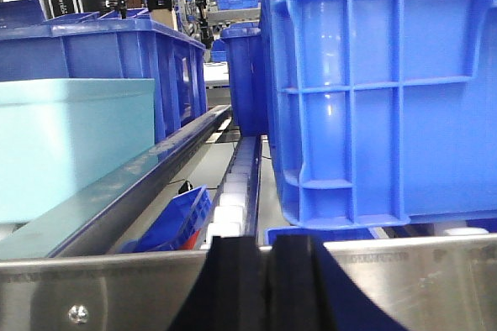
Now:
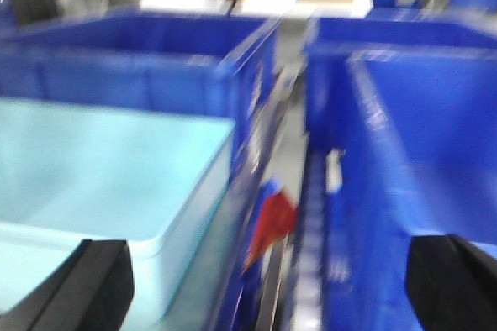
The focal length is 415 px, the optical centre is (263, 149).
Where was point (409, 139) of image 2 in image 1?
hidden
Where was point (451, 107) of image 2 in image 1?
hidden
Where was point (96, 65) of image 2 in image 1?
[13, 41]
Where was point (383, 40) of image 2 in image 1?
hidden
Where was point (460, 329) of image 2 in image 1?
on the gripper
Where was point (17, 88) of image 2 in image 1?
out of view
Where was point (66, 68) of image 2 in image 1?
out of view
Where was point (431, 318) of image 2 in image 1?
on the gripper
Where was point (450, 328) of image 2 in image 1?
on the gripper
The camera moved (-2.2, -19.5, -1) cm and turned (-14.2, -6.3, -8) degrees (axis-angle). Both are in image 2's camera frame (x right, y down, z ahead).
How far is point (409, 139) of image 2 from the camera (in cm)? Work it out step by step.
Same point in image 1: hidden, so can't triangulate
Estimated depth ~ 61.4 cm
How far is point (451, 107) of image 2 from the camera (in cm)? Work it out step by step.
Same point in image 1: hidden, so can't triangulate
Estimated depth ~ 58.1 cm
